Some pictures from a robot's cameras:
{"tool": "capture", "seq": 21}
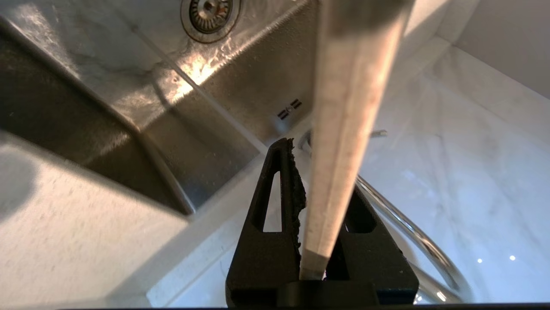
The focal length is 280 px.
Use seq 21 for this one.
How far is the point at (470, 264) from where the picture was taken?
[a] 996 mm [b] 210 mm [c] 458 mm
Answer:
[c]
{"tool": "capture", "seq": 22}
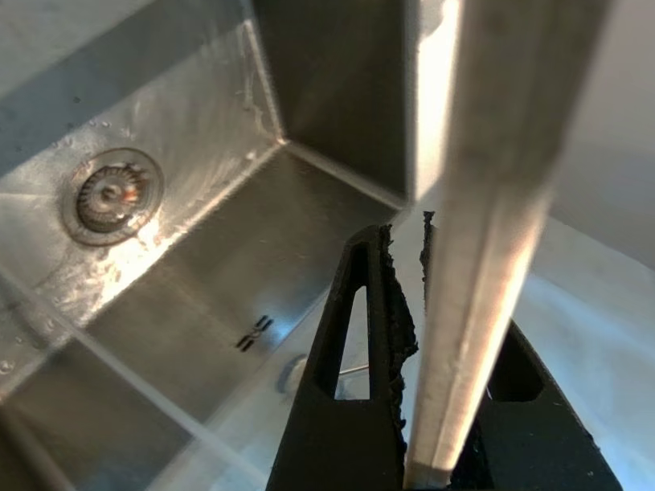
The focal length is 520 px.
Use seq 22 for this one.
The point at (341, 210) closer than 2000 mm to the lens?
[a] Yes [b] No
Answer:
[a]
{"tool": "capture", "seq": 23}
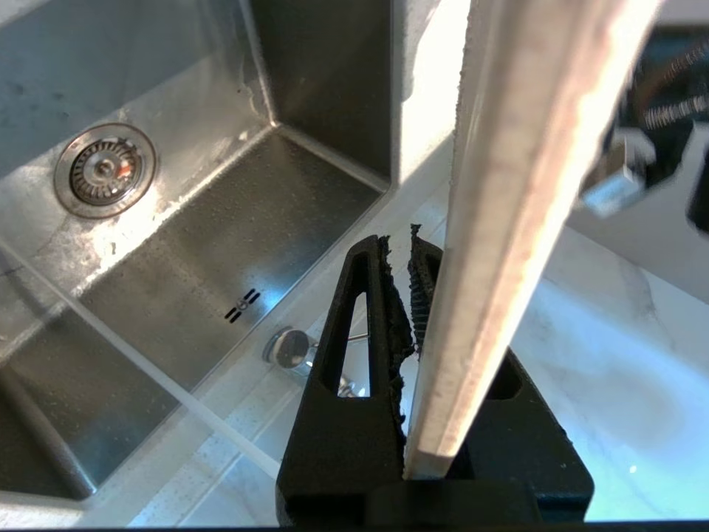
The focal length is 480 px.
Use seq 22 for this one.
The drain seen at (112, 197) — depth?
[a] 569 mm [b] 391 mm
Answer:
[a]
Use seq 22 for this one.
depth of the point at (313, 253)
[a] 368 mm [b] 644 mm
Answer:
[b]
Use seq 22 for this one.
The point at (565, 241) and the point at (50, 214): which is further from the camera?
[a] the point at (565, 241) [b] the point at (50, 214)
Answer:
[a]
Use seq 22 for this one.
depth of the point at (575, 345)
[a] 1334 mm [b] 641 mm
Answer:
[b]
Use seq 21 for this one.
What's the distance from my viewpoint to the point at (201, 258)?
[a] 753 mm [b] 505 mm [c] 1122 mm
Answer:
[b]
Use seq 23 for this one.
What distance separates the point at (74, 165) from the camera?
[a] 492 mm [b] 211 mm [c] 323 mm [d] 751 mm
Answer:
[a]
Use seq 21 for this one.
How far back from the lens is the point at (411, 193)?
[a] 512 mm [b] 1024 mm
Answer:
[a]
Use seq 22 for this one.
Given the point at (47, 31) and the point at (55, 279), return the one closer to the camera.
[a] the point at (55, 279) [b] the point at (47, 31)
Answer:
[b]
